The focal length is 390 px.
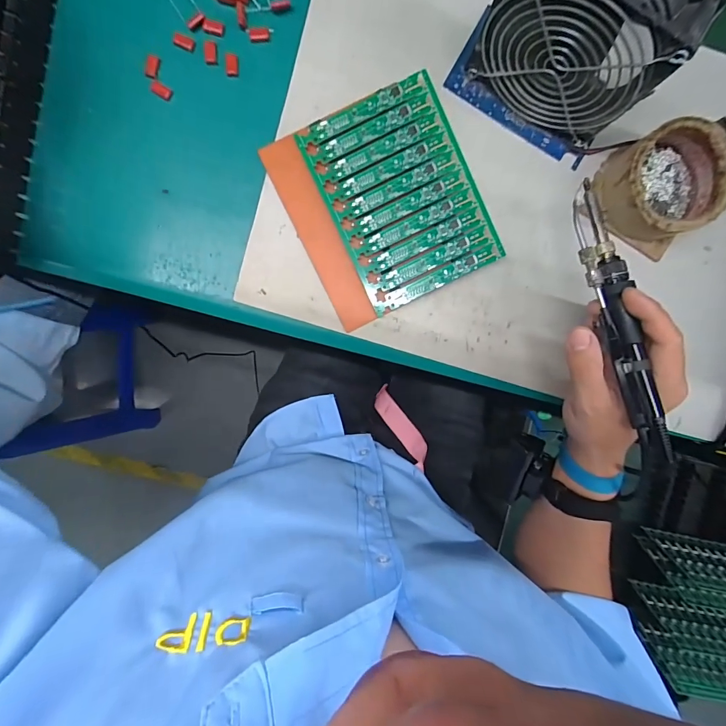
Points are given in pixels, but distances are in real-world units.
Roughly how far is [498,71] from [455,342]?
0.216 metres

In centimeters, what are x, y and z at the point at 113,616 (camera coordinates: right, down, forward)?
(-13.2, 13.4, 20.5)

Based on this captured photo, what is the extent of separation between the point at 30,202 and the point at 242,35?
23.3 cm

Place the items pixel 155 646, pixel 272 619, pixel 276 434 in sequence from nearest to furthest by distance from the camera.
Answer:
pixel 155 646 < pixel 272 619 < pixel 276 434

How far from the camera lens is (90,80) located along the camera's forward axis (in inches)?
12.78

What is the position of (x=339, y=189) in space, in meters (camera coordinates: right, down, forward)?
(-0.020, -0.147, 0.330)

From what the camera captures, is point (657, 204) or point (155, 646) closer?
point (155, 646)

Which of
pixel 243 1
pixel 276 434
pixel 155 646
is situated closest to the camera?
pixel 155 646

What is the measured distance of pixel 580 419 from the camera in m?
0.305

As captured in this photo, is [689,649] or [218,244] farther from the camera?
[689,649]

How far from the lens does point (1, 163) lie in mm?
308

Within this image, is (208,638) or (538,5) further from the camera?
(538,5)

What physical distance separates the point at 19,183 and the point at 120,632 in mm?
356

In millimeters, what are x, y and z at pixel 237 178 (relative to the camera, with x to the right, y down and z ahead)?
(-108, -159, 337)

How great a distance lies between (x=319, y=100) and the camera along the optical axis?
0.335m

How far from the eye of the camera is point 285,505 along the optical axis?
34.8 cm

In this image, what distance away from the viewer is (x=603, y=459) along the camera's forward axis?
320 mm

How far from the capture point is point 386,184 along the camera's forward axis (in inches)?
12.94

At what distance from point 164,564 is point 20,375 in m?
0.504

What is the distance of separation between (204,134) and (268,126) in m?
0.056

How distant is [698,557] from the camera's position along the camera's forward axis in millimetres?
596

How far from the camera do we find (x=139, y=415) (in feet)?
3.426

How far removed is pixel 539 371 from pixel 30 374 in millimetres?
691
